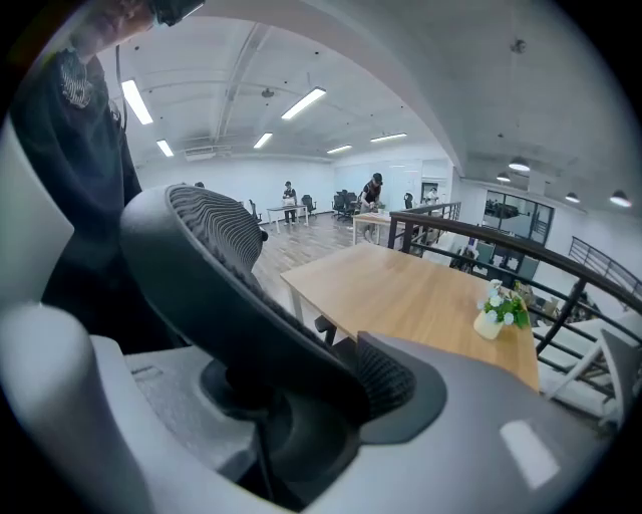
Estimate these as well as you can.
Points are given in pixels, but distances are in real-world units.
The point at x=267, y=155 and the point at x=254, y=192 sit about 1.48 m from each other.
The point at x=321, y=114 and the point at x=435, y=333 are 5.56 m apart.
The z-distance from the camera to the point at x=435, y=333 is 0.42 m.
Between the point at x=267, y=227 and the point at x=427, y=307, the nearer to the camera turns out to be the point at x=427, y=307.
The estimated distance from the point at x=364, y=124 to the point at x=427, y=307 is 6.07 m.
Relative to the camera, the point at x=364, y=124 sits at a depth of 4.18 m.
